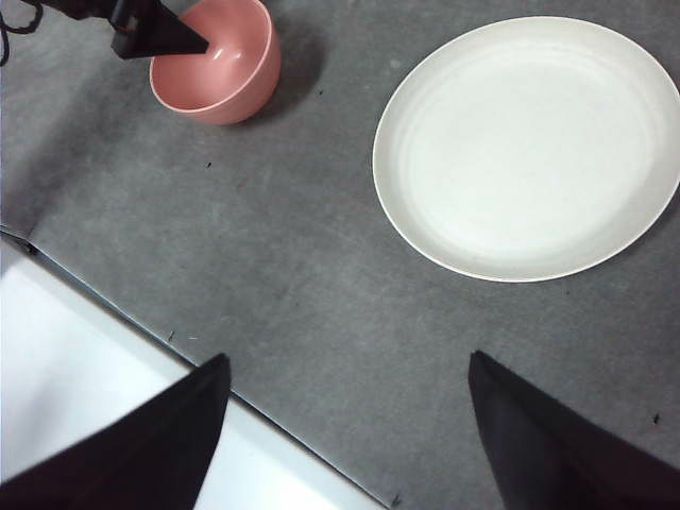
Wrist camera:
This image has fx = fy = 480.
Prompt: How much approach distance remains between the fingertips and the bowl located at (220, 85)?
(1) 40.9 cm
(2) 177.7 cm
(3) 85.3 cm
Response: 1

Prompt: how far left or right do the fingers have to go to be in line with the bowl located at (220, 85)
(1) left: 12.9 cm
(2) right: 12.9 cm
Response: 1

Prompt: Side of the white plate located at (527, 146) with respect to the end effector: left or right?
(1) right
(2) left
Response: 1

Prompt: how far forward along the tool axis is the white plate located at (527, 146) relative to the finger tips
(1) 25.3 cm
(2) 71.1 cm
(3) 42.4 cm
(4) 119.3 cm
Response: 1

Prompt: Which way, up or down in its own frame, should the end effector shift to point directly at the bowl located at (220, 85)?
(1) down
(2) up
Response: 2

